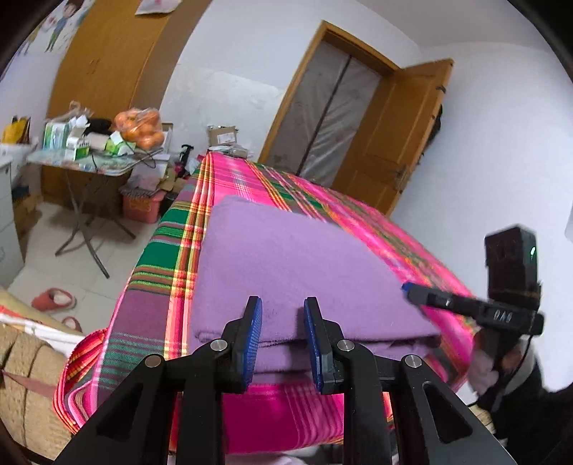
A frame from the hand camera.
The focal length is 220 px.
what depth is the pink bin near (141,207) at
In cm, please. No need to be exact. Just the number. 128
what depth is the folded purple garment near (287,258) at
In cm, please. No need to be exact. Just the number. 17
what depth is the open door near (394,143) at
In cm, please. No need to be exact. Just the number. 134
what depth is point (154,249) at
In cm, please. No need to be exact. Just the number. 17
